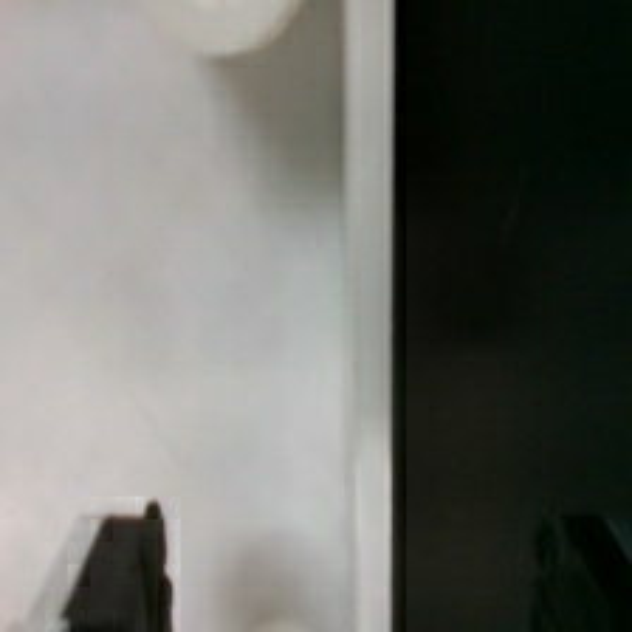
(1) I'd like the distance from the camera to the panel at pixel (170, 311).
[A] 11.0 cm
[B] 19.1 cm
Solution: A
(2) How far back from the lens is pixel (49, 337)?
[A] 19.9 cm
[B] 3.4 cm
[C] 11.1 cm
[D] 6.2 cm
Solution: C
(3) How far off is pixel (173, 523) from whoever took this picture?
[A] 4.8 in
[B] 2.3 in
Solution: A
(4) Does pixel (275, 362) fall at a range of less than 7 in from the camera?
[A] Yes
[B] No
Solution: A
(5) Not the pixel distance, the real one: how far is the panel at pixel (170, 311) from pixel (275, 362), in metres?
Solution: 0.027 m
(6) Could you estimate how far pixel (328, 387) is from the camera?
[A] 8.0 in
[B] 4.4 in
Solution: B
